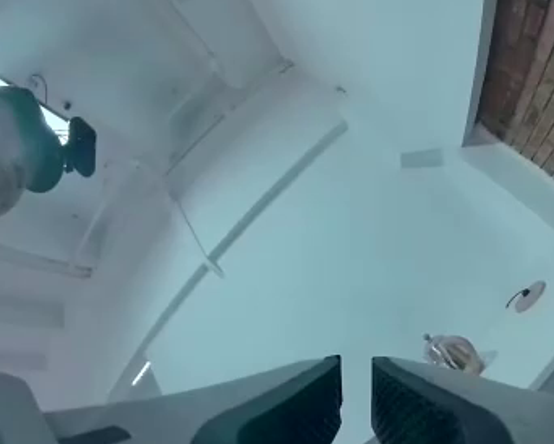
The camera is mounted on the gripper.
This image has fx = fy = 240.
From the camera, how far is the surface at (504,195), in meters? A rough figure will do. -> 0.75
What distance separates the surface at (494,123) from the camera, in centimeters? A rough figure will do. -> 75
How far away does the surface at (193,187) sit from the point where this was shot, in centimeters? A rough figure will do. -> 198
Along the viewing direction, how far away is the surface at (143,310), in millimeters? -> 1872
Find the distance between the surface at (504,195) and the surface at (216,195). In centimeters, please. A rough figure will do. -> 175
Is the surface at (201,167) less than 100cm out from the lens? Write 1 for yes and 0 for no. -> 0
